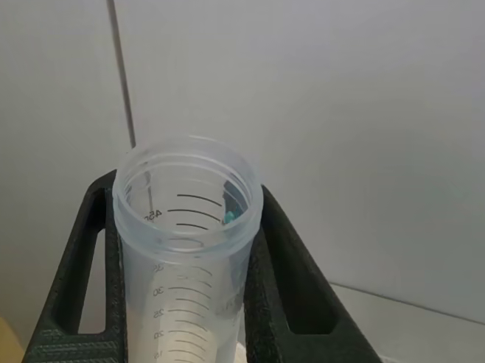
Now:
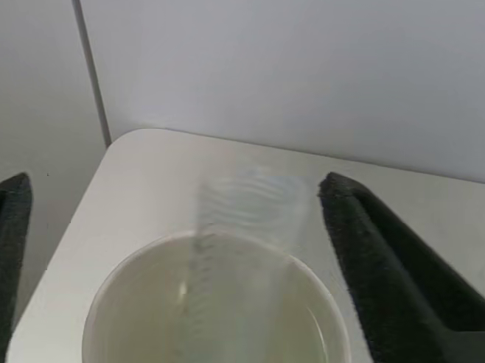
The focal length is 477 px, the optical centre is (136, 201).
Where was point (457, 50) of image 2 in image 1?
[352, 231]
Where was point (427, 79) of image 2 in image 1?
[340, 242]
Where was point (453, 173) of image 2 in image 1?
[366, 292]
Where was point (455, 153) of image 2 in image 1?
[365, 281]
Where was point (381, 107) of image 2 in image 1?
[317, 252]
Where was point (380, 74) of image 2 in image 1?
[314, 236]
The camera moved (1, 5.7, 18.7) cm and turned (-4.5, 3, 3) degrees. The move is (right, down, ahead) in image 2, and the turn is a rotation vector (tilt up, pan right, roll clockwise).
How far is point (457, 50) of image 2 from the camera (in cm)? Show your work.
Match in image 1: (352, 231)
Lens distortion: small
With the camera's turn undone = (352, 231) rotated by (4.5, -3, -3) degrees = (323, 183)
Shift in x = 323 - 457 = -134 px
Pixels from centre = 323 - 136 = 187 px
Depth = (focal length * move right - pixels from centre * move ahead) / shift = (477 * 1 - 187 * 18.7) / (-134) = (477 - 3496.9) / (-134) = -3019.9 / (-134) = 22.5 cm
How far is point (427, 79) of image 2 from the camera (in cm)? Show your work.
Match in image 1: (340, 242)
Lens distortion: small
With the camera's turn undone = (340, 242) rotated by (4.5, -3, -3) degrees = (311, 194)
Shift in x = 311 - 427 = -116 px
Pixels from centre = 311 - 136 = 175 px
Depth = (focal length * move right - pixels from centre * move ahead) / shift = (477 * 1 - 175 * 18.7) / (-116) = (477 - 3272.5) / (-116) = -2795.5 / (-116) = 24.1 cm
